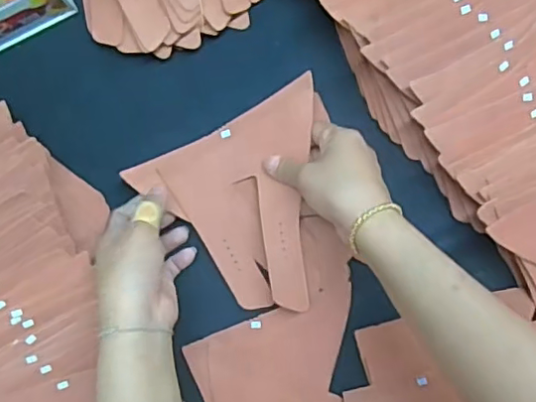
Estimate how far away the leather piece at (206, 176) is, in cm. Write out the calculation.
Endpoints: (305, 71), (304, 311)
True span ≈ 20.2 cm
Span in the image = √((305 - 304)² + (311 - 71)²) = 240 px
Focal length ≈ 590 px
Depth = focal length × true span / span in the image = 590 × 20.2 / 240 = 49.7 cm
